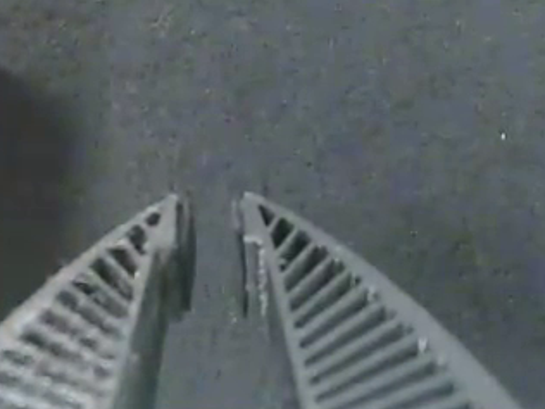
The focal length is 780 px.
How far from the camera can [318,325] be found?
4.11 inches

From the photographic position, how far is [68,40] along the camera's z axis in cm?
22.6

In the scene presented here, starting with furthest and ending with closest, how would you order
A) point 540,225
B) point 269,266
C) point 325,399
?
point 540,225, point 269,266, point 325,399

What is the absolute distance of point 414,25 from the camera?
0.748 feet

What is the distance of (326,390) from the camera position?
0.314 feet

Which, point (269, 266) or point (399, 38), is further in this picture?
point (399, 38)

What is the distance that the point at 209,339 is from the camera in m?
0.19

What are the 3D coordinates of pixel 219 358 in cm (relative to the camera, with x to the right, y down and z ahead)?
(-1.2, 3.6, 18.8)

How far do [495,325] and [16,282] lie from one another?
116mm

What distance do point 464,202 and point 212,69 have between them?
7.9 cm

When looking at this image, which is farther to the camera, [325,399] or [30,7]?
[30,7]

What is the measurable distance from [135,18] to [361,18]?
0.222 feet

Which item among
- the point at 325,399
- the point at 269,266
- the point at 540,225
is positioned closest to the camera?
the point at 325,399

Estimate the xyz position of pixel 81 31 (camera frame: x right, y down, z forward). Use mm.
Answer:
(-56, -51, 227)

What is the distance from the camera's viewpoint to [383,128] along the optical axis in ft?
0.70

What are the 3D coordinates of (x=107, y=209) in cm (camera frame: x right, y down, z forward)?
(-4.3, 0.1, 20.3)

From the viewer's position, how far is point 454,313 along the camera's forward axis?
19.2 centimetres

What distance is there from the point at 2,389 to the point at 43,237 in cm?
11.1

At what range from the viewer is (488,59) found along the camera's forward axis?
22.3 centimetres

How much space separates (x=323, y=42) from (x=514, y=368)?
10.2 centimetres

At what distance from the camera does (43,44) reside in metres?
0.23

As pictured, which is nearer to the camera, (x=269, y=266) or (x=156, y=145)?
(x=269, y=266)

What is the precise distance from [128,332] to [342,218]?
0.353 ft
